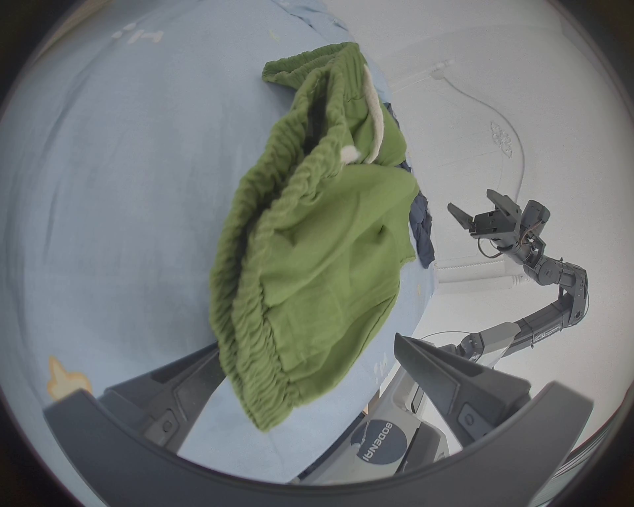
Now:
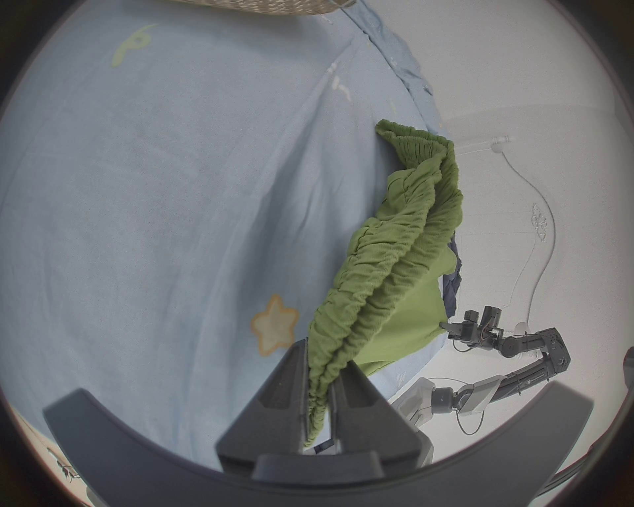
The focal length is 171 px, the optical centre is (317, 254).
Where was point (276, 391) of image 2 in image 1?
on the gripper
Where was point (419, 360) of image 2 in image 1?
[404, 329]
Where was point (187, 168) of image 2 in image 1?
out of view
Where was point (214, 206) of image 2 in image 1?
out of view
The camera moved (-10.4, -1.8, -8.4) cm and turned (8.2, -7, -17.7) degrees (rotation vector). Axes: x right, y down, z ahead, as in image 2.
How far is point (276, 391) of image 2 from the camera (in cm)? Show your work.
Match in image 1: it moves with the camera, so can't triangulate
Estimated depth ~ 5.2 cm
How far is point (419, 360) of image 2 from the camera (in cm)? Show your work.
Match in image 1: (404, 329)
Lens distortion: too large to triangulate
Estimated depth ~ 35.0 cm
